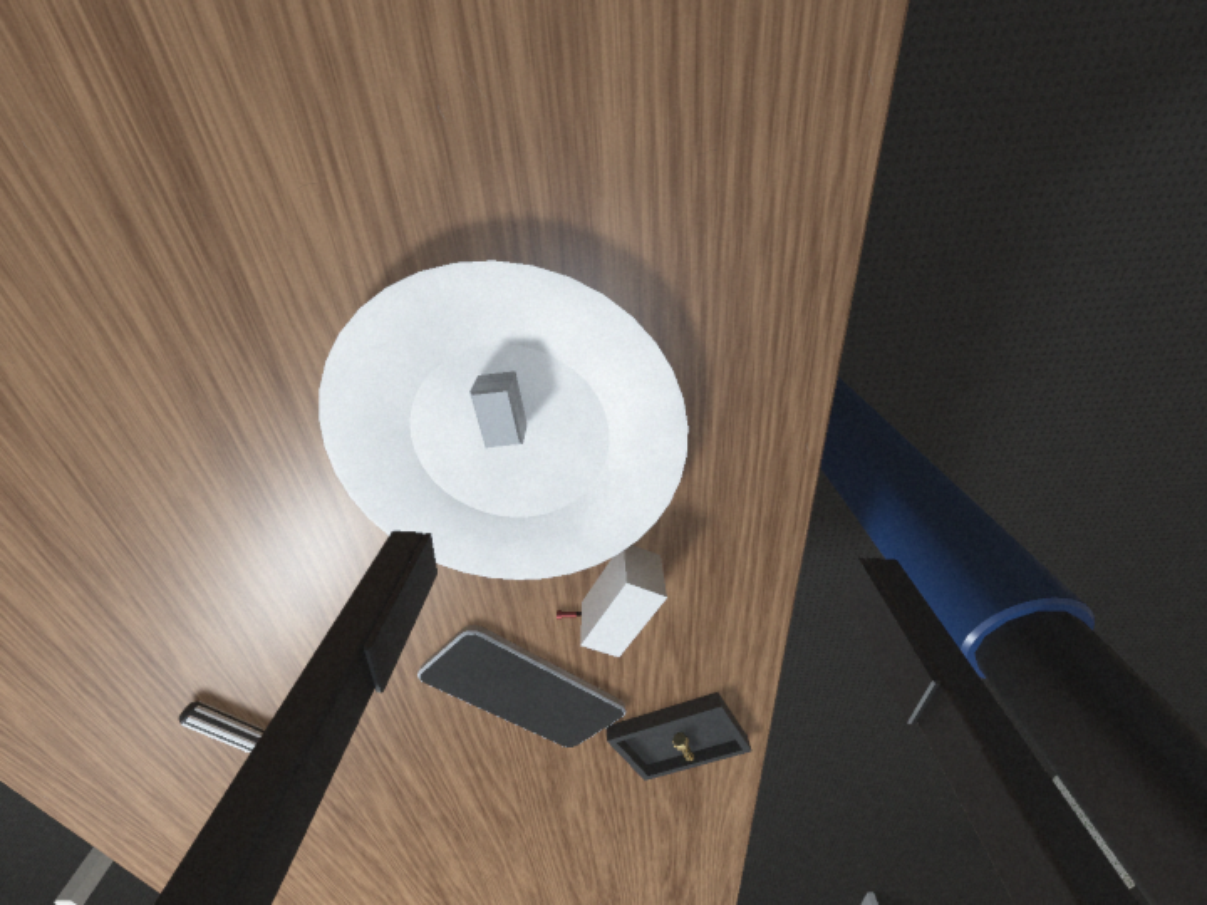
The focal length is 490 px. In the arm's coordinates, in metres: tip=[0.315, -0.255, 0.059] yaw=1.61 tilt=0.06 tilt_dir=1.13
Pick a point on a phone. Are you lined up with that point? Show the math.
Phone: at (520, 687)
Spot straight below the gripper: (617, 354)
Gap right in the image: about -0.062 m
Gap up in the image: about -0.280 m
Image right, in the arm's axes = (cos(yaw), sin(yaw)) = (cos(1.61), sin(1.61)) = (-0.039, 0.999)
Image up, in the arm's axes = (-sin(yaw), cos(yaw)) = (-0.999, -0.039)
Move = gap right * image right + gap up * image up = -0.062 * (-0.039, 0.999) + (-0.280) * (-0.999, -0.039) = (0.282, -0.051) m
Target = tip + move = (0.315, -0.255) + (0.282, -0.051) = (0.597, -0.306) m
Length of the move = sqrt(0.282^2 + (-0.051)^2) = 0.287 m
Lined up (within 0.02 m)? 0.287 >= 0.02, so no
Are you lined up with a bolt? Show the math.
Bolt: at (681, 744)
Spot straight below the gripper: (617, 354)
Gap right in the image: about 0.074 m
Gap up in the image: about -0.350 m
Image right, in the arm's axes = (cos(yaw), sin(yaw)) = (cos(1.61), sin(1.61)) = (-0.039, 0.999)
Image up, in the arm's axes = (-sin(yaw), cos(yaw)) = (-0.999, -0.039)
Move = gap right * image right + gap up * image up = 0.074 * (-0.039, 0.999) + (-0.350) * (-0.999, -0.039) = (0.347, 0.088) m
Target = tip + move = (0.315, -0.255) + (0.347, 0.088) = (0.662, -0.167) m
Length of the move = sqrt(0.347^2 + 0.088^2) = 0.358 m
Lined up (within 0.02 m)? 0.358 >= 0.02, so no
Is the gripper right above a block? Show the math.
Block: at (498, 409)
Spot straight below the gripper: (617, 354)
Gap right in the image: about -0.058 m
Gap up in the image: about -0.025 m
Image right, in the arm's axes = (cos(yaw), sin(yaw)) = (cos(1.61), sin(1.61)) = (-0.039, 0.999)
Image up, in the arm's axes = (-sin(yaw), cos(yaw)) = (-0.999, -0.039)
Move = gap right * image right + gap up * image up = -0.058 * (-0.039, 0.999) + (-0.025) * (-0.999, -0.039) = (0.027, -0.057) m
Target = tip + move = (0.315, -0.255) + (0.027, -0.057) = (0.342, -0.312) m
Length of the move = sqrt(0.027^2 + (-0.057)^2) = 0.063 m
Lined up (within 0.02 m)? 0.063 >= 0.02, so no
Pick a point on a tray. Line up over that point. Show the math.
Tray: at (661, 746)
Spot straight below the gripper: (617, 354)
Gap right in the image: about 0.060 m
Gap up in the image: about -0.375 m
Image right, in the arm's axes = (cos(yaw), sin(yaw)) = (cos(1.61), sin(1.61)) = (-0.039, 0.999)
Image up, in the arm's axes = (-sin(yaw), cos(yaw)) = (-0.999, -0.039)
Move = gap right * image right + gap up * image up = 0.060 * (-0.039, 0.999) + (-0.375) * (-0.999, -0.039) = (0.372, 0.075) m
Target = tip + move = (0.315, -0.255) + (0.372, 0.075) = (0.687, -0.180) m
Length of the move = sqrt(0.372^2 + 0.075^2) = 0.379 m
Lined up before moving (within 0.02 m)? 0.379 >= 0.02, so no
